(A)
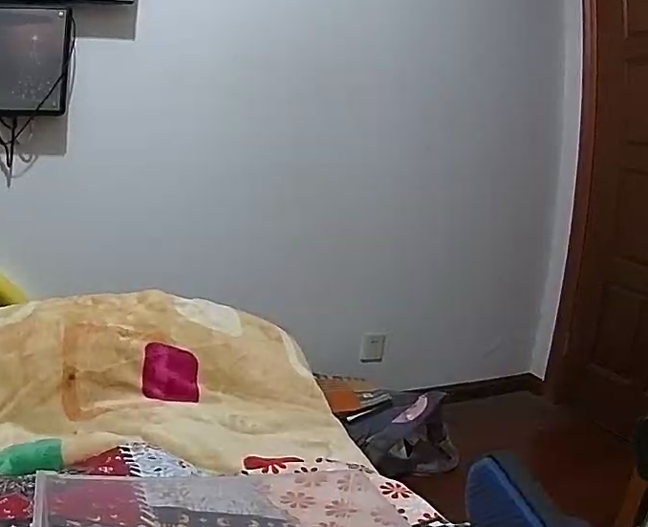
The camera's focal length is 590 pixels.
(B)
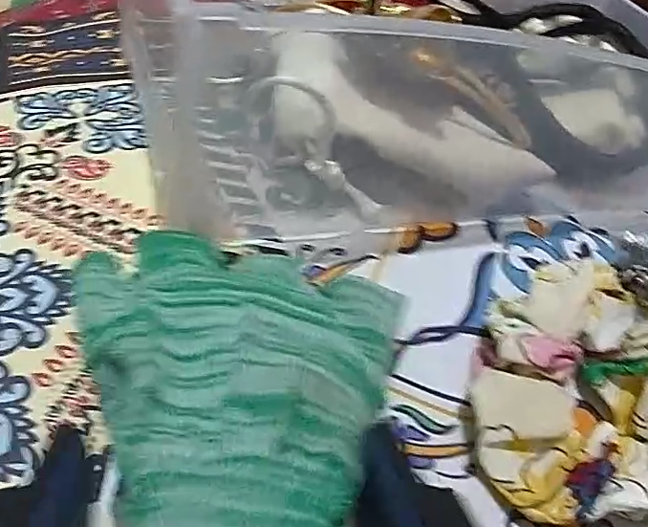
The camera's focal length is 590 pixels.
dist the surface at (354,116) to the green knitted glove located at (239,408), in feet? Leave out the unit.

0.3

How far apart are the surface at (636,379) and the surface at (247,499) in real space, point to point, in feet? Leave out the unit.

0.4

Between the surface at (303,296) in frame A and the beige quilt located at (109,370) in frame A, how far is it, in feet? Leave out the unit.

3.7

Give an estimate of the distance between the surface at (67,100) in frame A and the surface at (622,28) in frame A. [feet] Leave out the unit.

6.5

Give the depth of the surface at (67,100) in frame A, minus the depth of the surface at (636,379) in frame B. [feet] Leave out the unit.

4.1

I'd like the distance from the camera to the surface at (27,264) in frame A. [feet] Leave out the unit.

4.7

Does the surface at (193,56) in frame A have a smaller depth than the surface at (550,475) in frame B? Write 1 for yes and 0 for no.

0

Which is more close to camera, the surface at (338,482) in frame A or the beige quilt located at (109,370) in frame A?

surface at (338,482) in frame A

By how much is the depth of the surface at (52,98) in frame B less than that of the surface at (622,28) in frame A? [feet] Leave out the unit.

5.7

